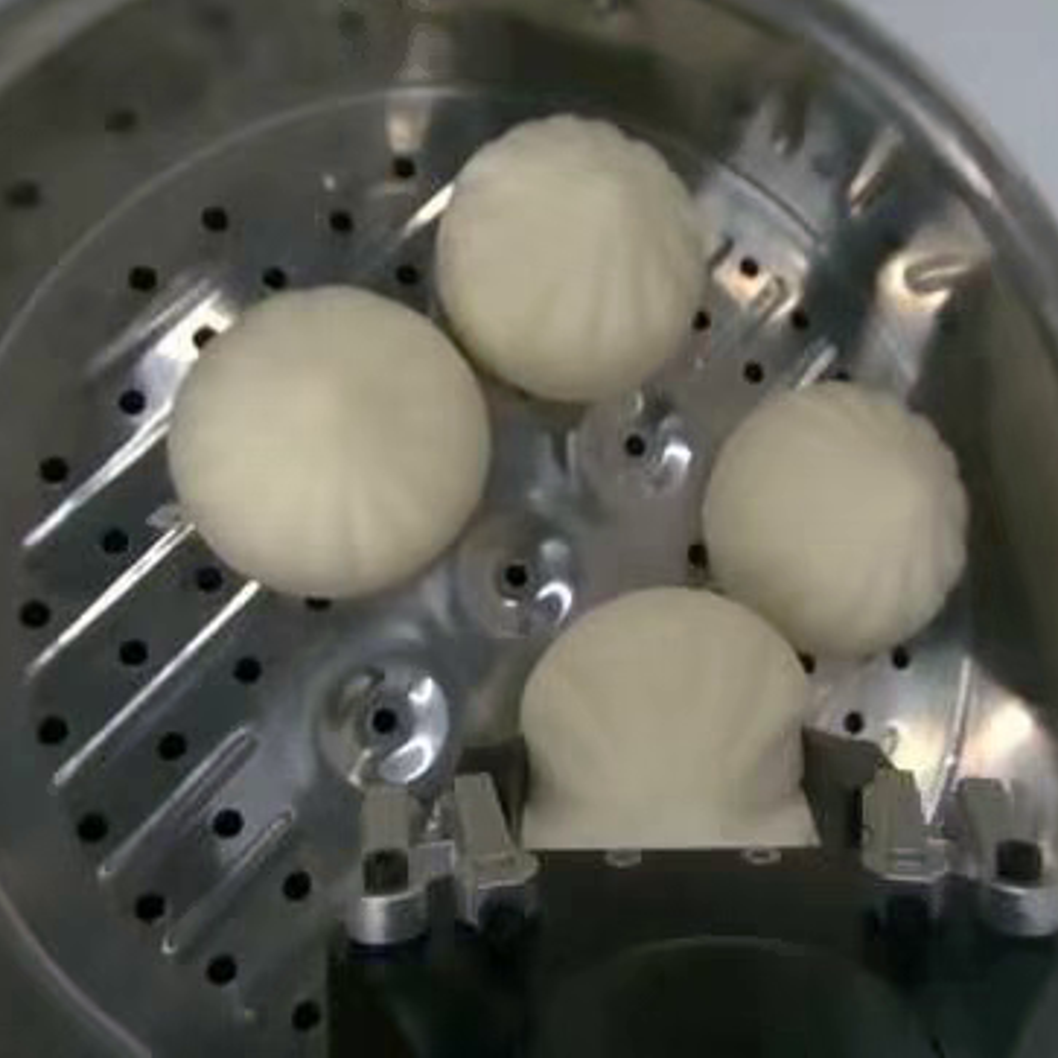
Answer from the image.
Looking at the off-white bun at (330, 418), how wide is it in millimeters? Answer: 73 millimetres.
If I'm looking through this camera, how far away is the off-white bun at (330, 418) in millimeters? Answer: 212 millimetres.
